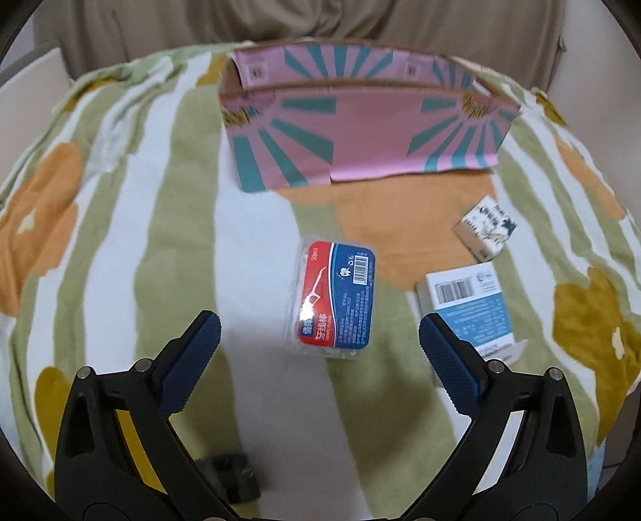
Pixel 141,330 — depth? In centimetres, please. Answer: about 14.8 cm
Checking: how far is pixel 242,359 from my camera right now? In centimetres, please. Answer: about 15.2 cm
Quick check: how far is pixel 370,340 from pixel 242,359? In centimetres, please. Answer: about 9.2 cm
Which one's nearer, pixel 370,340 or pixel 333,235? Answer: pixel 370,340
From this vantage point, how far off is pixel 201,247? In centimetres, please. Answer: about 19.1 cm
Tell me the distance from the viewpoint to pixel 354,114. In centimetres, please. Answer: about 18.1 cm
